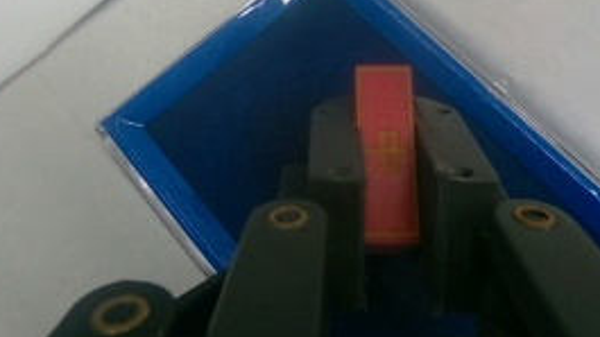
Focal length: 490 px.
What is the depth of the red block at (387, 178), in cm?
9.6
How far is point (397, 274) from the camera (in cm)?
11.6
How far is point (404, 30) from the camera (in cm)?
13.6
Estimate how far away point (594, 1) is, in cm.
15.5
